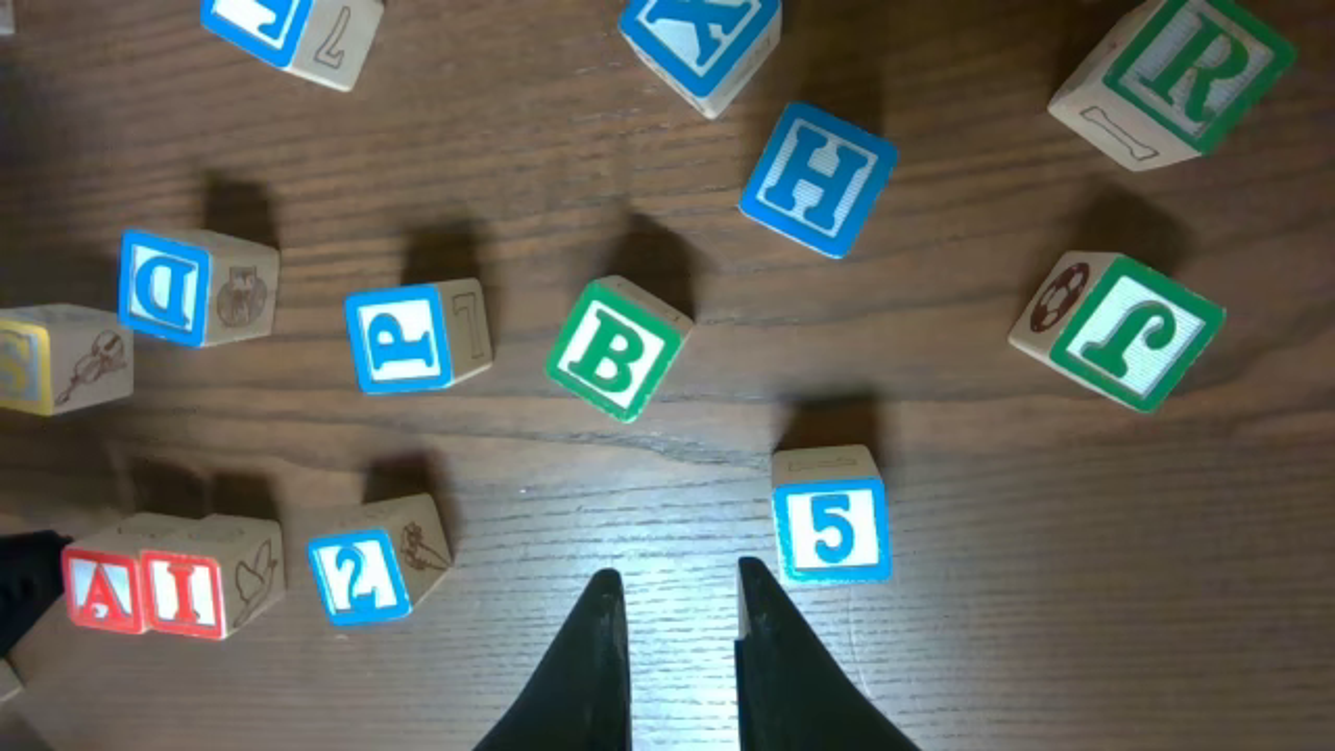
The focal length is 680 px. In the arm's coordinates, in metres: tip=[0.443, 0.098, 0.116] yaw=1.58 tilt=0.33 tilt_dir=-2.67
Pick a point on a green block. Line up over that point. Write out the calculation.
Green block: pixel (622, 334)
Going straight down, the gripper lands at: (722, 430)
Offset right in the image ≈ -0.025 m
Offset up in the image ≈ 0.032 m
Image right, in the arm's axes = (cos(yaw), sin(yaw)) = (cos(1.58), sin(1.58)) = (-0.009, 1.000)
Image up, in the arm's axes = (-sin(yaw), cos(yaw)) = (-1.000, -0.009)
Move = offset right × image right + offset up × image up = -0.025 × (-0.009, 1.000) + 0.032 × (-1.000, -0.009) = (-0.032, -0.025) m
Target = tip + move = (0.443, 0.098) + (-0.032, -0.025) = (0.411, 0.073) m
Distance to move = √((-0.032)² + (-0.025)²) = 0.041 m
Lined up before moving (within 0.02 m)? 0.041 ≥ 0.02, so no
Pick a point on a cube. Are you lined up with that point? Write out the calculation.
Cube: pixel (1114, 324)
Going straight down, the gripper lands at: (722, 430)
Offset right in the image ≈ 0.098 m
Offset up in the image ≈ 0.037 m
Image right, in the arm's axes = (cos(yaw), sin(yaw)) = (cos(1.58), sin(1.58)) = (-0.009, 1.000)
Image up, in the arm's axes = (-sin(yaw), cos(yaw)) = (-1.000, -0.009)
Move = offset right × image right + offset up × image up = 0.098 × (-0.009, 1.000) + 0.037 × (-1.000, -0.009) = (-0.038, 0.098) m
Target = tip + move = (0.443, 0.098) + (-0.038, 0.098) = (0.405, 0.196) m
Distance to move = √((-0.038)² + 0.098²) = 0.105 m
Lined up (within 0.02 m)? 0.105 ≥ 0.02, so no
